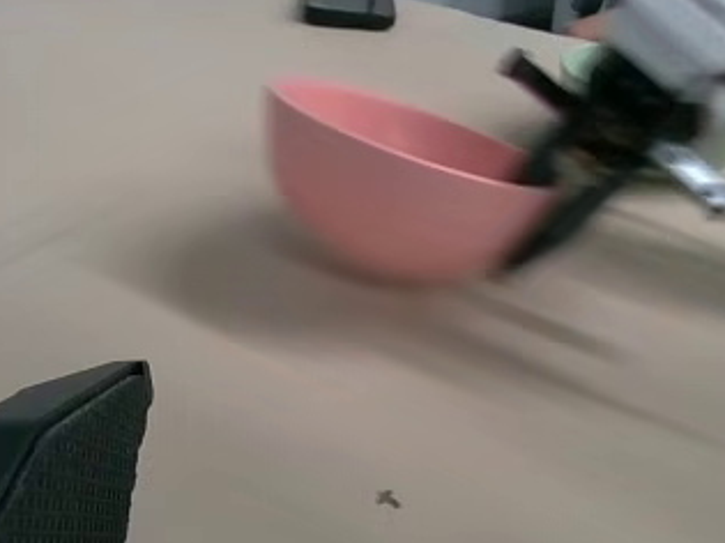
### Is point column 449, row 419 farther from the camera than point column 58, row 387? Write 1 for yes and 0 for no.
1

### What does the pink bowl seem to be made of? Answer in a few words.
Smooth, hard plastic

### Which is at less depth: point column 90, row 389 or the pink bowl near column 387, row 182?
point column 90, row 389

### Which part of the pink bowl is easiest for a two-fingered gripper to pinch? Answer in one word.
Rim

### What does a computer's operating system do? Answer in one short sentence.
It manages the computer's hardware and lets other programs run.

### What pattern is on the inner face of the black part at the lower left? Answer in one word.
Grid

